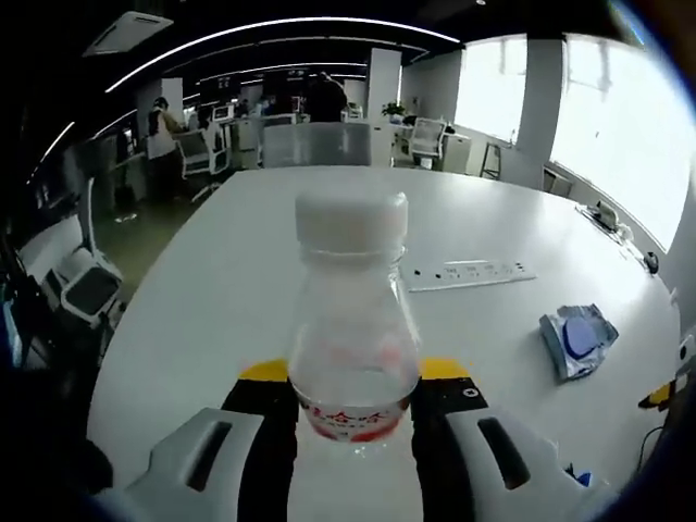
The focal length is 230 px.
Could you work out the distance between the white power strip seen at (x=470, y=272) and the white tabletop seen at (x=218, y=305) in cm? -> 38.8cm.
What distance is the white tabletop seen at (x=218, y=305) from the camera at in cm? -> 26.8cm.
Which is nearest the camera out of the spot at (x=480, y=122) and the white power strip seen at (x=470, y=272)? -> The white power strip seen at (x=470, y=272).
How far away from the viewer does the spot at (x=202, y=120) sit in cm? -> 190.0cm.
The spot at (x=355, y=336) closer than the spot at (x=328, y=140)? -> Yes.
Between the spot at (x=430, y=145) and the spot at (x=328, y=140), what's the distance in cm? -> 254.3cm.
whats closer to the camera the spot at (x=437, y=392) or the spot at (x=430, y=145) -> The spot at (x=437, y=392).
Give me the range from the camera to the spot at (x=435, y=140). Use cm. -> 275.3cm.
